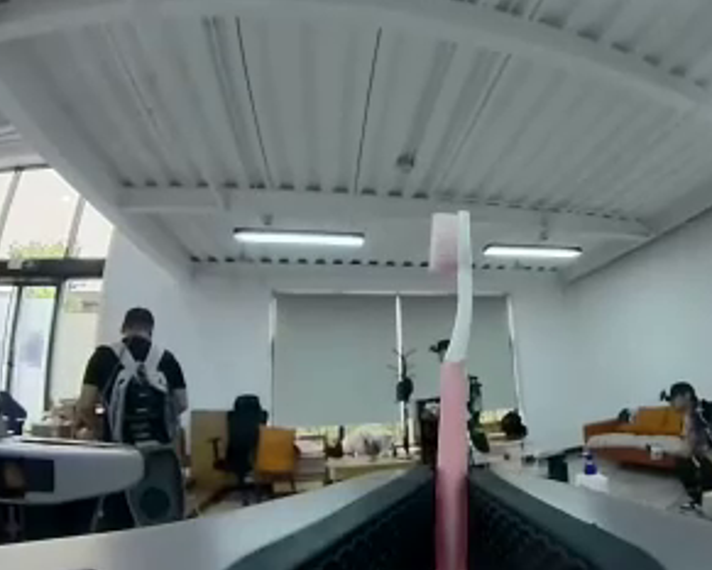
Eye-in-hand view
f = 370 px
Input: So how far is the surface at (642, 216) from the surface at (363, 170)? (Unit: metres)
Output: about 3.16 metres
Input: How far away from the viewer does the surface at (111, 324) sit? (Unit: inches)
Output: about 189 inches
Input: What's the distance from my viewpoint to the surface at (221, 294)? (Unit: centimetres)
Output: about 505 centimetres
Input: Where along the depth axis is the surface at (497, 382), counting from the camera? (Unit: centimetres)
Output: about 491 centimetres
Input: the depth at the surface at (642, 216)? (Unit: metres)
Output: about 3.32 metres
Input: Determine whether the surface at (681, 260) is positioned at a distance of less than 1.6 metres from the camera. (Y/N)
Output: N
